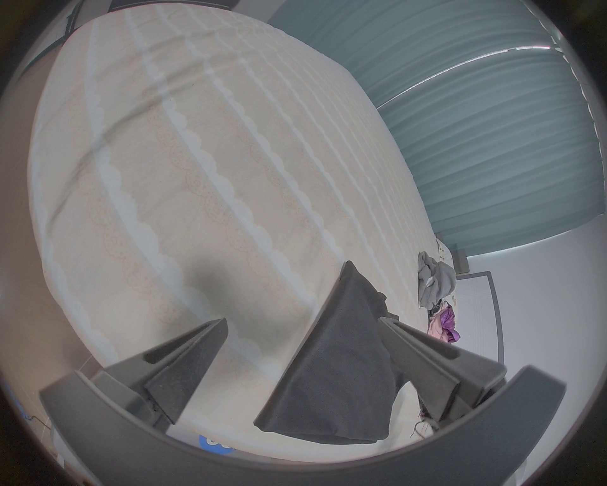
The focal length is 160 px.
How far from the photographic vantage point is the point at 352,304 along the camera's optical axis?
0.638 feet

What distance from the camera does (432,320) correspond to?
0.528 m

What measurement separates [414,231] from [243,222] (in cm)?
65.2

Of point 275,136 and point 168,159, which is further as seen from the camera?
point 275,136

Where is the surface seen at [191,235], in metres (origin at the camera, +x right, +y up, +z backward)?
(-0.083, 0.006, -0.108)

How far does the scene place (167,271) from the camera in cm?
9.2

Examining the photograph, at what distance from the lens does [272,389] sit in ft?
0.377

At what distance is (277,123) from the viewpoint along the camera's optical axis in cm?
19.3

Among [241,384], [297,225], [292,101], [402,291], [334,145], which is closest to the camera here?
[241,384]

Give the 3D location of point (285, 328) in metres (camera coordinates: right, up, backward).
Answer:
(-0.016, -0.079, -0.142)

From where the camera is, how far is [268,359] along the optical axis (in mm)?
123

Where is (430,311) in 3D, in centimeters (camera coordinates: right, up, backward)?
(52.7, -28.0, -54.3)

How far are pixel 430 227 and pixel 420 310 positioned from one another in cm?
85.2

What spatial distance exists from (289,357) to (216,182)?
0.172 m

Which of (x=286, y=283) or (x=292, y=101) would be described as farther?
(x=292, y=101)

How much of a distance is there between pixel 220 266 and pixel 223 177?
0.079m

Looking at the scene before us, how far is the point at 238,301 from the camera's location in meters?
0.121

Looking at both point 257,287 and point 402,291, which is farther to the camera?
point 402,291

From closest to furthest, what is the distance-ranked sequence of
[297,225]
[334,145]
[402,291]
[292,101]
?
[297,225] → [292,101] → [334,145] → [402,291]

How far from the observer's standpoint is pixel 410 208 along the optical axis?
2.012ft

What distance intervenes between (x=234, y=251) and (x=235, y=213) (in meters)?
0.034

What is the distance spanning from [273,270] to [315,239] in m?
0.068

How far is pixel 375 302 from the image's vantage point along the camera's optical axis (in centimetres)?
23.0
